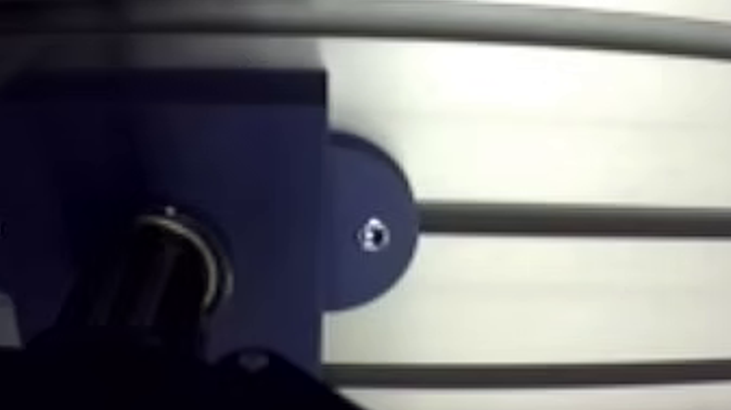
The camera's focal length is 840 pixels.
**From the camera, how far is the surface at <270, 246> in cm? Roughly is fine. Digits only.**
18

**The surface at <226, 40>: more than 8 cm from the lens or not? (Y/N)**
Y

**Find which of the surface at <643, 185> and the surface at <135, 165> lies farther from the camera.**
surface at <643, 185>

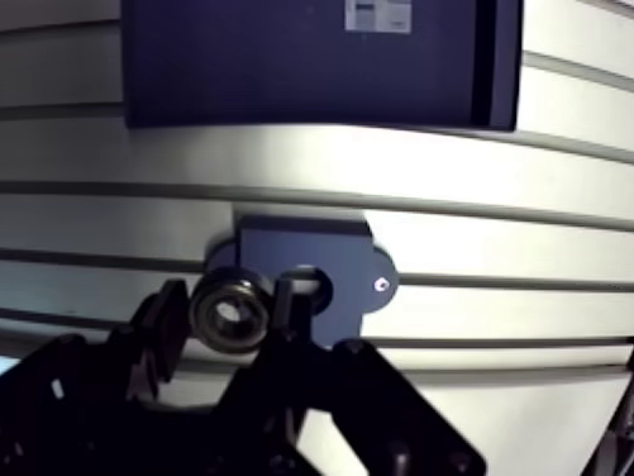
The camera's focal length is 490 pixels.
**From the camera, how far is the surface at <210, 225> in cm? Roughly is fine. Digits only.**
29

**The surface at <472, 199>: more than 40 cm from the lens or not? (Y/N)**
N

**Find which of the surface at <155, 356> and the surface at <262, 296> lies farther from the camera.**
surface at <262, 296>

